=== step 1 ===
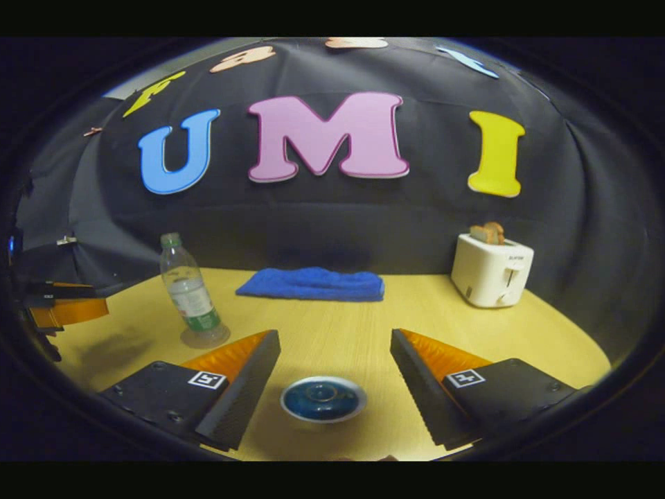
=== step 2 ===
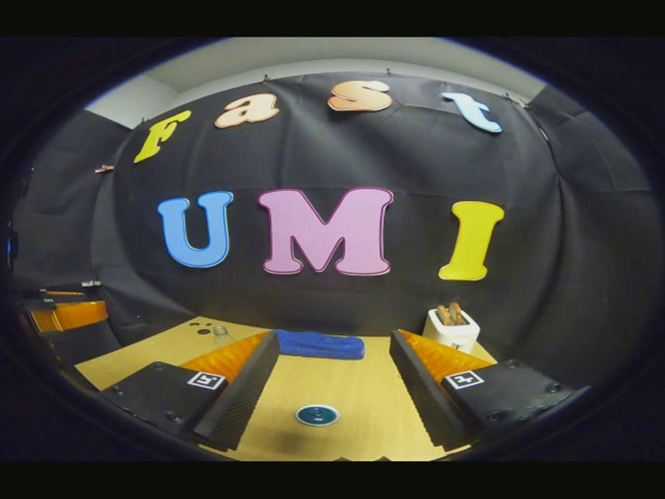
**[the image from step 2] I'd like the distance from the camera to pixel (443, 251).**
roughly 549 millimeters

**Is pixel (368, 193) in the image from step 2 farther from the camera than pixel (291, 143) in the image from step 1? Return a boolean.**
true

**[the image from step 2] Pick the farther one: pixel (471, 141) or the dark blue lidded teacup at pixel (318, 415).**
pixel (471, 141)

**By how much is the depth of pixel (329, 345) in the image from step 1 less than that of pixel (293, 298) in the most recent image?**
343 millimeters

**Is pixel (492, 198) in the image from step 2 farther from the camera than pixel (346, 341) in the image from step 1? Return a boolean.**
true

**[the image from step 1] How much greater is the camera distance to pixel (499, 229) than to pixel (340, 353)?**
roughly 126 millimeters

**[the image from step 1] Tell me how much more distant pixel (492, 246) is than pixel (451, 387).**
roughly 290 millimeters

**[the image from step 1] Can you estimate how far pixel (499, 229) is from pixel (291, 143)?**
roughly 554 millimeters

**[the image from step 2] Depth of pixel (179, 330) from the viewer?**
roughly 650 millimeters

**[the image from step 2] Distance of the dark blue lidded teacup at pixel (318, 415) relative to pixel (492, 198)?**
roughly 824 millimeters

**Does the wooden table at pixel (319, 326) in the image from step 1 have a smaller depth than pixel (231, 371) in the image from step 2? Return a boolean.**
false

